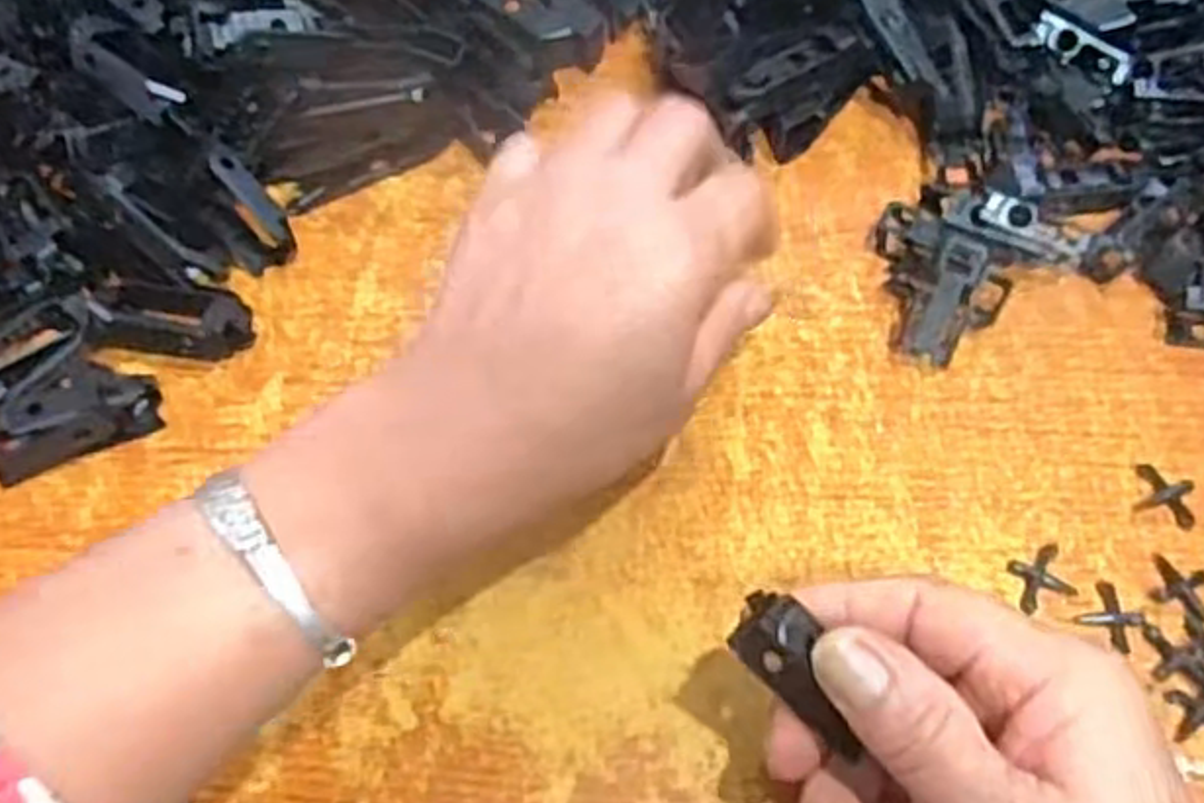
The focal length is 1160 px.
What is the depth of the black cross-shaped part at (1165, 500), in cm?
36.0
